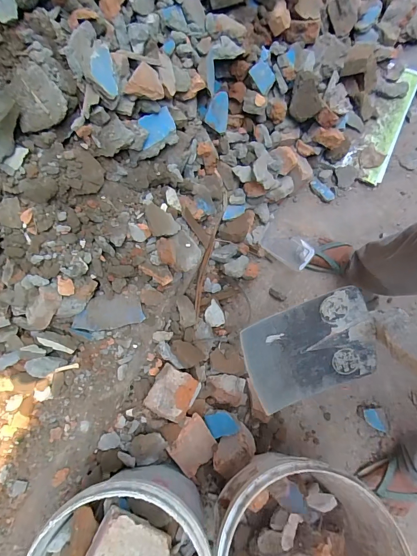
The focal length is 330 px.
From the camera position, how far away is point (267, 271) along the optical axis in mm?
1052

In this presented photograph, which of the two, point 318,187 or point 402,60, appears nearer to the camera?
point 318,187

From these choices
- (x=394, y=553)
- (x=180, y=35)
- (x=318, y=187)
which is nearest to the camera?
(x=394, y=553)

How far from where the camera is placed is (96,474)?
2.449ft

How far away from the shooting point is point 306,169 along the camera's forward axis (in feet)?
3.491

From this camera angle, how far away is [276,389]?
1.847ft

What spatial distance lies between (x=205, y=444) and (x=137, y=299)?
15.62 inches

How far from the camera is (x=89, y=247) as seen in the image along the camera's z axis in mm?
752

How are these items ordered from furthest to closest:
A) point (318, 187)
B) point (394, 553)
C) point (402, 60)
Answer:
point (402, 60) → point (318, 187) → point (394, 553)

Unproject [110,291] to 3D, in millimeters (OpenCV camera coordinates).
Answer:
(-233, 31, 799)

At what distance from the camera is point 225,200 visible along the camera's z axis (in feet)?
3.376

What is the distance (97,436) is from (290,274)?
700 mm

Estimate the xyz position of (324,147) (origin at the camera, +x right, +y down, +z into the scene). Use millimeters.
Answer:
(387, -433, 1106)

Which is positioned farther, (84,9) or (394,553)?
(84,9)

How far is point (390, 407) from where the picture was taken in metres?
0.928

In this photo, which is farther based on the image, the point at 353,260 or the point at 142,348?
the point at 353,260

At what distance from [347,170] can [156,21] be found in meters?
0.747

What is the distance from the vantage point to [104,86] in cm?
64.8

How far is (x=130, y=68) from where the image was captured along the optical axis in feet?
2.454

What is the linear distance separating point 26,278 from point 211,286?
492 mm

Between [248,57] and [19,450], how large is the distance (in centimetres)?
114.5

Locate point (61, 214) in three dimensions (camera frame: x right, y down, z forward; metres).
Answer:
(-0.314, -0.135, 0.712)

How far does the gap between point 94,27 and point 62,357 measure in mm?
739
